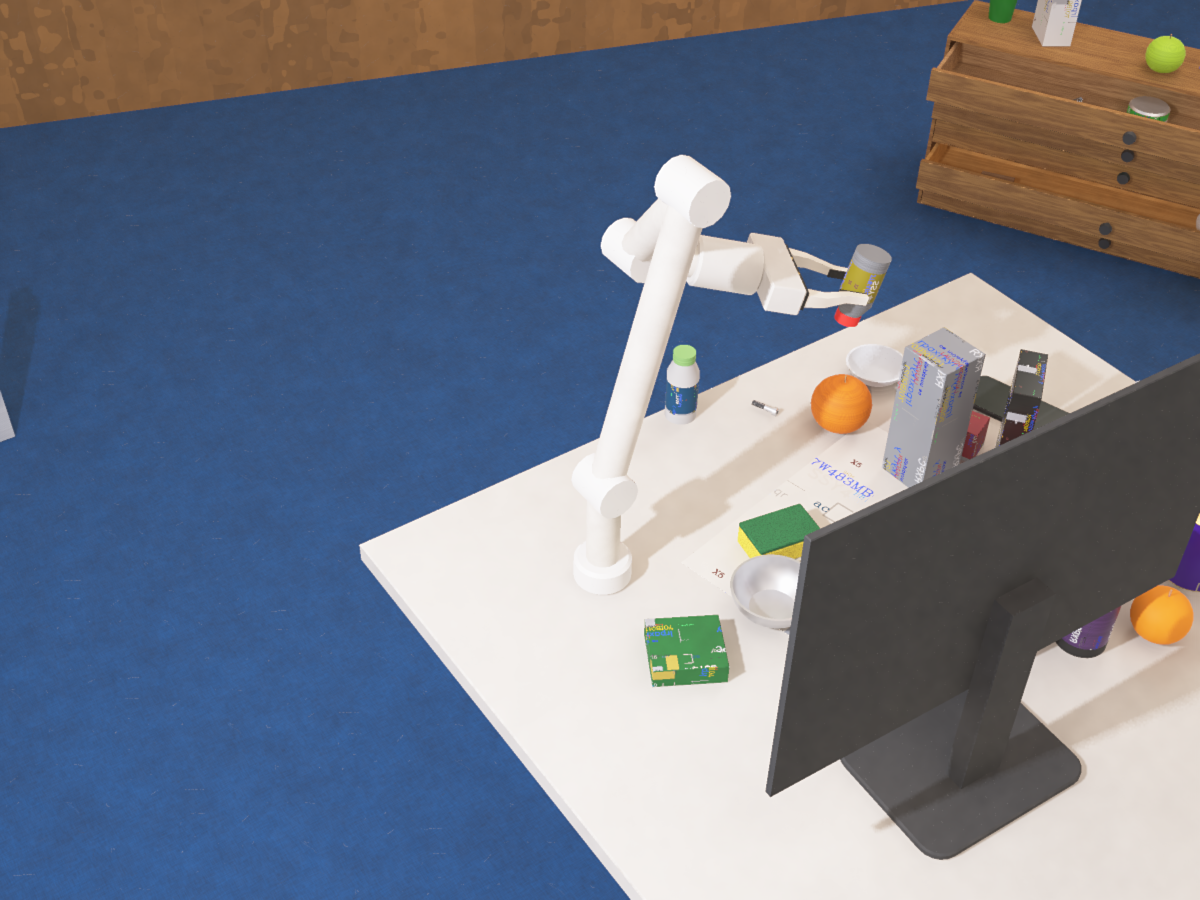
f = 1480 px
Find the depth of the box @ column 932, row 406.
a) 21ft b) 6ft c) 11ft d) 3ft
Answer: b
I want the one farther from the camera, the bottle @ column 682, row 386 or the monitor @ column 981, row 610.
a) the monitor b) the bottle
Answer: b
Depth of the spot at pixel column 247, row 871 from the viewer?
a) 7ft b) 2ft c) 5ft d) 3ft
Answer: a
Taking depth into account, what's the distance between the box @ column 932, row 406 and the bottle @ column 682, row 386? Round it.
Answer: 1ft
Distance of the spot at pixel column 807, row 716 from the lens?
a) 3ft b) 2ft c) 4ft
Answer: c
